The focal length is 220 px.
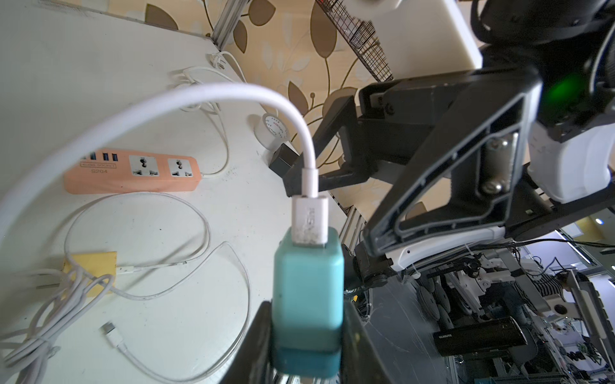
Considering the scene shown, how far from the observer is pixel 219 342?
296 millimetres

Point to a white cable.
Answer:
(312,172)

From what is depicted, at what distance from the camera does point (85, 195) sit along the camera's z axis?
0.276m

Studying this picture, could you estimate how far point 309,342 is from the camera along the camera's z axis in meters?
0.085

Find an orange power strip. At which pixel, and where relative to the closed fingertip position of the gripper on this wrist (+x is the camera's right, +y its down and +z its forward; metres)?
(133, 174), offset (-0.242, -0.072, 0.204)

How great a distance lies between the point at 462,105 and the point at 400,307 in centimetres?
68.8

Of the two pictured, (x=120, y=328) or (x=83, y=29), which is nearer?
(x=120, y=328)

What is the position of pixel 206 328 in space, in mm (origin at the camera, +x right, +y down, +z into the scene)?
(-137, 176, 294)

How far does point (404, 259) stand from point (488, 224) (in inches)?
13.13

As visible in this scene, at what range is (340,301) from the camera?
0.282 feet

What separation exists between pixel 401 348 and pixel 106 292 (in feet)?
2.067

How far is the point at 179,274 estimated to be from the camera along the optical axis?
0.305 meters

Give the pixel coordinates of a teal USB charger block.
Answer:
(307,282)

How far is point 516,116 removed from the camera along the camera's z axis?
0.098 m

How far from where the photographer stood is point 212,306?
0.313m

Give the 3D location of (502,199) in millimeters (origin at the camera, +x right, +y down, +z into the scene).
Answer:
(102, 4, 112)

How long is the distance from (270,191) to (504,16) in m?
0.450

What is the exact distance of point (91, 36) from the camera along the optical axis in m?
0.401

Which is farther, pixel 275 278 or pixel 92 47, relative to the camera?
pixel 92 47

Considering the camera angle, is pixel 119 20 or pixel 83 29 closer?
pixel 83 29
